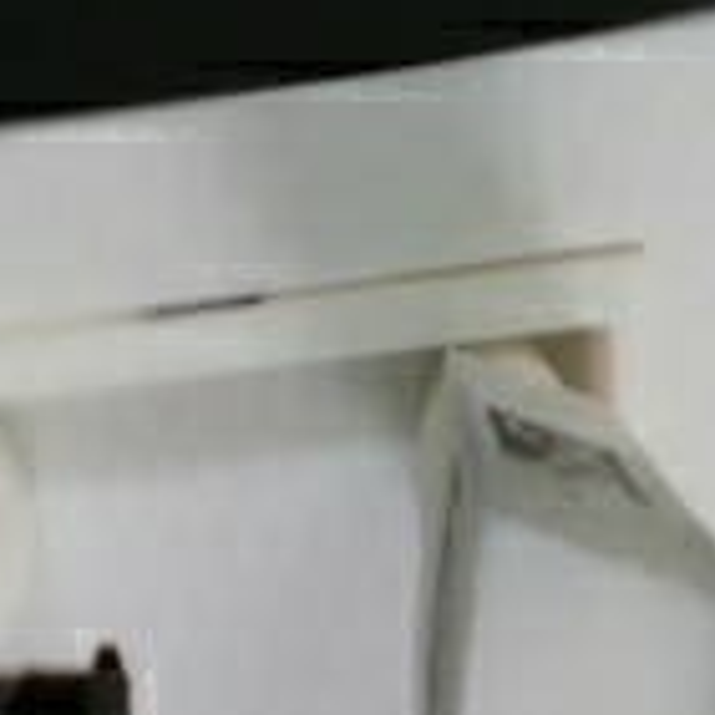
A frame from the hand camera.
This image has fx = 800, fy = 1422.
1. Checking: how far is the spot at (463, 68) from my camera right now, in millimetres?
135
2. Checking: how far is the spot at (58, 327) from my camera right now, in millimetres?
143
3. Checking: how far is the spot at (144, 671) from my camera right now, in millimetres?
175
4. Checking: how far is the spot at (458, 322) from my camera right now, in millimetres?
138
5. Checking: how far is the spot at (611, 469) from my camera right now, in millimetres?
107
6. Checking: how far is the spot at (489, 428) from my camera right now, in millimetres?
103
